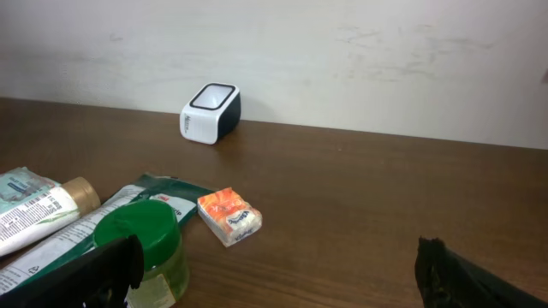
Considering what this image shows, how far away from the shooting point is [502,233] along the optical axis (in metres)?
0.342

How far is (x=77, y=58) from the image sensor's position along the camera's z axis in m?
0.695

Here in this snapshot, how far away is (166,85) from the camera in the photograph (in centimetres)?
67.0

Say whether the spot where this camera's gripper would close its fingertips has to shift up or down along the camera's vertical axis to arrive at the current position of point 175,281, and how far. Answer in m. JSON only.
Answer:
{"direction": "down", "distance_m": 0.082}

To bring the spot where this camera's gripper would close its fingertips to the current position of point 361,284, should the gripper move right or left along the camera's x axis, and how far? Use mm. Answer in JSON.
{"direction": "right", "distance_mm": 91}

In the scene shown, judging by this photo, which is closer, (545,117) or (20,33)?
(545,117)

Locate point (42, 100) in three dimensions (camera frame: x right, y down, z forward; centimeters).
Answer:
(-65.7, -15.1, 78.8)

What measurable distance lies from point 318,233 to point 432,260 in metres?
0.264

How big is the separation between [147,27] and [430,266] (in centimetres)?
69.7

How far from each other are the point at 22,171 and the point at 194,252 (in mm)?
301

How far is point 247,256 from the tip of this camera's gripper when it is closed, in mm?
230

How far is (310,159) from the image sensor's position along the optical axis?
0.500 metres

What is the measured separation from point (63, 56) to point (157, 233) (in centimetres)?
71.9

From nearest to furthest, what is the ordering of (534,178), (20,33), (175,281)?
(175,281), (534,178), (20,33)

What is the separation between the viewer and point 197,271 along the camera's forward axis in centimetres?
29.1

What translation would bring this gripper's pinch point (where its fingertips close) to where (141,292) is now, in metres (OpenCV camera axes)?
(-0.108, 0.082, 0.136)

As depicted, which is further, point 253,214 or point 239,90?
point 239,90

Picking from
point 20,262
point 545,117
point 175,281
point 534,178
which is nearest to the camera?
point 175,281

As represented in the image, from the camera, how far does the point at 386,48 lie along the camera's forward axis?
1.716ft

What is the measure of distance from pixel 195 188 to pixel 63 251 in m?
0.168

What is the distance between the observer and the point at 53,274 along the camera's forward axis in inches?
2.64

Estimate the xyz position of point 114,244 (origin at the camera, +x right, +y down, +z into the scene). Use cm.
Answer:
(-4.8, 2.8, 8.5)

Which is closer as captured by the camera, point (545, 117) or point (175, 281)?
point (175, 281)

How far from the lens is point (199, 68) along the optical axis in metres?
0.632

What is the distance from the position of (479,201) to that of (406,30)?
31.7cm

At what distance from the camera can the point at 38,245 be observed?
298 millimetres

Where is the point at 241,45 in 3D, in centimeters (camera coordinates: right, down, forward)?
(-6.4, -22.7, 58.6)
